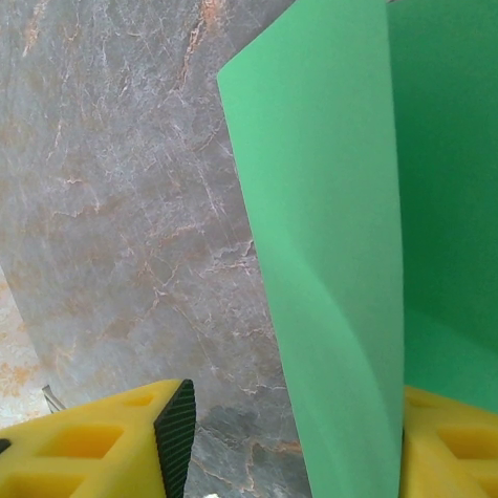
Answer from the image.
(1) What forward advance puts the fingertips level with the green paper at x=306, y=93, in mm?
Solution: About 35 mm
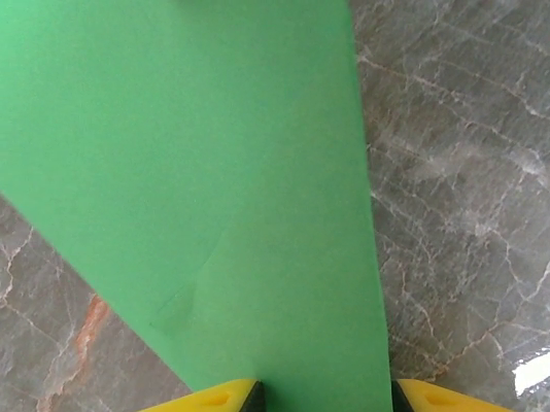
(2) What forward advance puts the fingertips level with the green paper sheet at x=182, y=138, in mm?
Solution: About 34 mm
